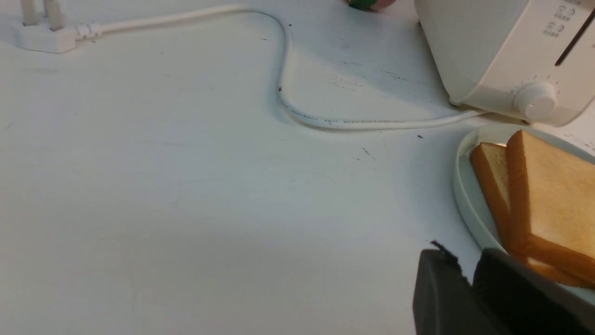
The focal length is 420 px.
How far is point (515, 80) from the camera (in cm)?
35.4
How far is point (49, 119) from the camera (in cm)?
23.5
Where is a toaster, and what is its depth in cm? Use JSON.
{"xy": [513, 45], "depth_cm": 33.3}
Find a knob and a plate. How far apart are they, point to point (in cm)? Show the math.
Knob: at (536, 100), depth: about 35.1 cm
Plate: at (494, 133), depth: about 34.5 cm
Gap across the image: about 4.7 cm
Depth gap = 35.1 - 34.5 = 0.6 cm
Distance = sqrt(gap across the image^2 + depth gap^2) = sqrt(4.7^2 + 0.6^2) = 4.7 cm
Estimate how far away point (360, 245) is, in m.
0.246
